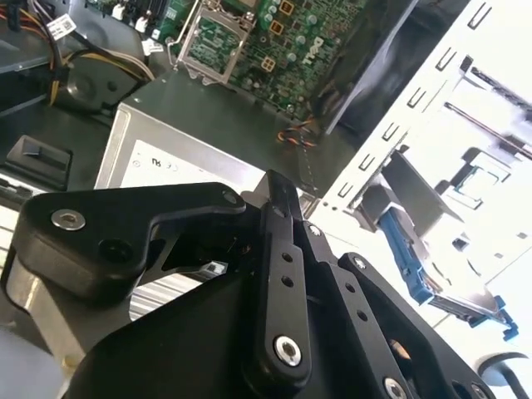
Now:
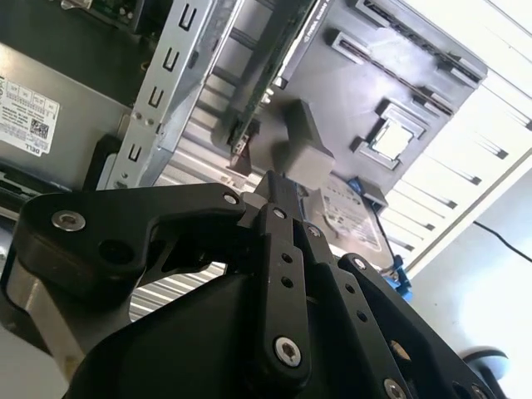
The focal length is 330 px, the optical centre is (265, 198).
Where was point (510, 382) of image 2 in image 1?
[531, 381]
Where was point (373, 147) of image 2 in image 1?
[459, 190]
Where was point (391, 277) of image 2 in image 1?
[499, 318]
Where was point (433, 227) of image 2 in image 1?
[501, 255]
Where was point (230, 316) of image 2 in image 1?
on the gripper
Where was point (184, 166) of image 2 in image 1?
hidden
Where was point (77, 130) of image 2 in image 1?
hidden
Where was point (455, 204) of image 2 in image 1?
[526, 235]
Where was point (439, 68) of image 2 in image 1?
[527, 119]
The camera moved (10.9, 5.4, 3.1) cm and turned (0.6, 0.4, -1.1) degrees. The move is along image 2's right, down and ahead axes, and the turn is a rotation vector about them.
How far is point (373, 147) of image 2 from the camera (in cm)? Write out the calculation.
Same point in image 1: (459, 190)
Lens distortion: small
With the camera's turn undone = (459, 190) rotated by (-0.6, -0.4, 1.1) degrees = (456, 197)
Parallax in x = 456 - 373 = 83 px
Pixels from centre = 456 - 265 = 191 px
Depth = (focal length · move right - pixels from centre · move ahead) / parallax = (330 · 10.9 - 191 · 3.1) / 83 = (3597 - 592.1) / 83 = 3004.9 / 83 = 36.2 cm
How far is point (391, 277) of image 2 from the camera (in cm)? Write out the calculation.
Same point in image 1: (499, 318)
Lens distortion: small
With the camera's turn undone = (499, 318) rotated by (-0.6, -0.4, 1.1) degrees = (494, 326)
Parallax in x = 494 - 391 = 103 px
Pixels from centre = 494 - 265 = 229 px
Depth = (focal length · move right - pixels from centre · move ahead) / parallax = (330 · 10.9 - 229 · 3.1) / 103 = (3597 - 709.9) / 103 = 2887.1 / 103 = 28.0 cm
